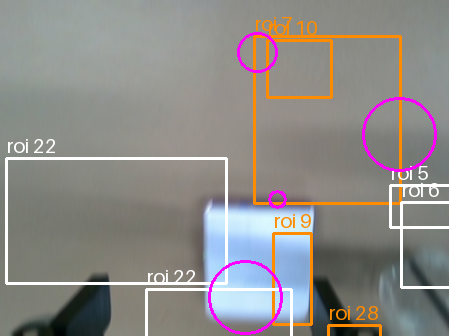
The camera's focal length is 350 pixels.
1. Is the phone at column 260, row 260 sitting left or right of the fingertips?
Right
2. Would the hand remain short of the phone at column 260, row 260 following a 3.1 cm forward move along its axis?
Yes
